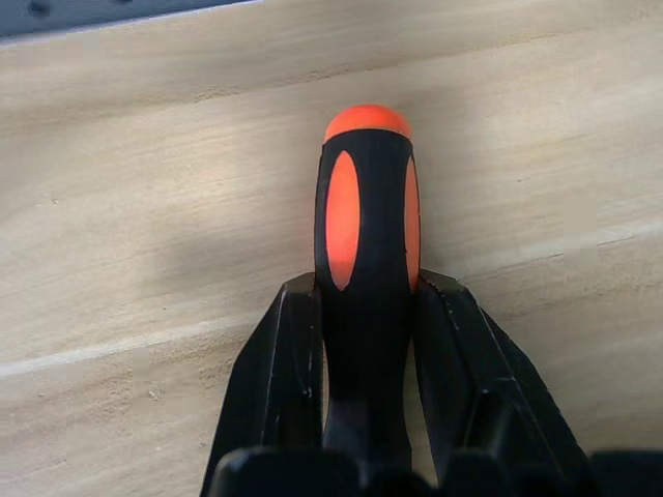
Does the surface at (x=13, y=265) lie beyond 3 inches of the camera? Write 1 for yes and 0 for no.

1

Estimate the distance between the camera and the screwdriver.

In this image, the depth of the screwdriver is roughly 3.5 inches.

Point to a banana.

I can't answer that: there isn't a banana in the photo.

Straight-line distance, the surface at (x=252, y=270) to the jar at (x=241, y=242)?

No jar in view, so I can't say.

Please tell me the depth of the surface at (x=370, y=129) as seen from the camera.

Measured from the camera, the surface at (x=370, y=129) is 3.7 inches away.

